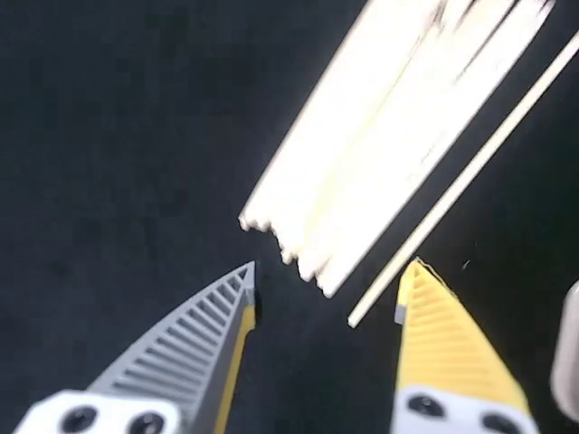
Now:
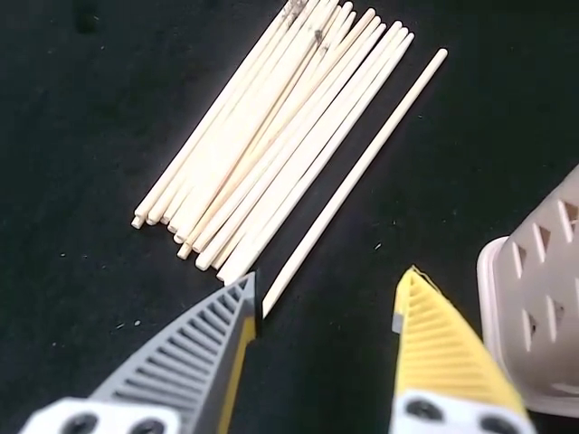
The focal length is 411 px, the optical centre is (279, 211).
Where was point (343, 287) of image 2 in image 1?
hidden
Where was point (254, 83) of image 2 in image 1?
[361, 62]
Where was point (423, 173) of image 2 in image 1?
[530, 191]
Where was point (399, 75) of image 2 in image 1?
[527, 61]
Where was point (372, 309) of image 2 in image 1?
hidden
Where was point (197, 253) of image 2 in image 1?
[296, 260]
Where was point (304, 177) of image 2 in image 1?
[405, 187]
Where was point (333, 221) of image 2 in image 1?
[429, 237]
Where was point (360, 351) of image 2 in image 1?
hidden
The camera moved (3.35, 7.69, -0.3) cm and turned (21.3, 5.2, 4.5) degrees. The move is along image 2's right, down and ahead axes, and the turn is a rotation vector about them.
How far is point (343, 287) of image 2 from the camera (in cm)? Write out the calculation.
Match in image 1: hidden, so can't triangulate
Depth by eye ≈ 17.9 cm
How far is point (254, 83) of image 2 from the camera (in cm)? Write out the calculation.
Match in image 1: (361, 62)
Lens distortion: small
Corrected for the turn = (361, 62) rotated by (-21.3, -5.2, -4.5) degrees = (313, 218)
Parallax in y = 218 − 83 = 135 px
Pixels from centre = 218 − 211 = 7 px
Depth = (focal length × move down − pixels from centre × move ahead) ÷ parallax = (411 × 7.69 − 7 × (-0.3)) ÷ 135 = (3160.59 − (-2.1)) ÷ 135 = 3162.69 ÷ 135 = 23.4 cm
